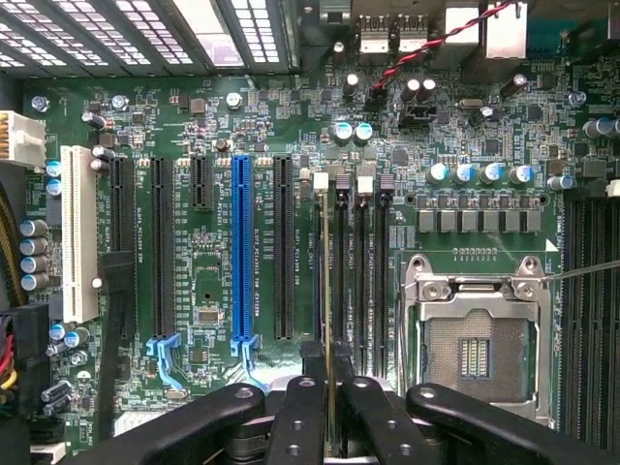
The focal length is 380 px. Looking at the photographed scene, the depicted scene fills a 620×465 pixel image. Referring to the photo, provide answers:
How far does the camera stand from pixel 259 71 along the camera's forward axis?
19.1 centimetres

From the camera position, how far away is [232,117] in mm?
195

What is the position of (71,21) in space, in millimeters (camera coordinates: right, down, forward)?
(-91, -83, 144)

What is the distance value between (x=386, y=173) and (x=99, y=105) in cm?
15.2

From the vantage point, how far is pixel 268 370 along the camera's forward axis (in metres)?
0.198

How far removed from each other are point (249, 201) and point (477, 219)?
0.114 meters

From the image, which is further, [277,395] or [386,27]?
[386,27]

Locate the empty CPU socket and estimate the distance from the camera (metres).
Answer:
[475,338], 0.192 metres

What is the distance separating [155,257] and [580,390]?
226 millimetres

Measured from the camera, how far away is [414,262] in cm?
19.4

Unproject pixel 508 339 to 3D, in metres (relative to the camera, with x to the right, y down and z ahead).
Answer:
(0.100, 0.052, 0.191)

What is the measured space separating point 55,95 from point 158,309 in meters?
0.124

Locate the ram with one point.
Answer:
(327, 290)

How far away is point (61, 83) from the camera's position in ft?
0.644

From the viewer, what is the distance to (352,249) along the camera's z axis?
193 millimetres

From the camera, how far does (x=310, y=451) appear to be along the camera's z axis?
0.072 meters

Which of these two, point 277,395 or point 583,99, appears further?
point 583,99

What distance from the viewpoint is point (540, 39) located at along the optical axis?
18.3cm

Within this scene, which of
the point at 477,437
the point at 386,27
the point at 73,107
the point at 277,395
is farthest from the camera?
the point at 73,107
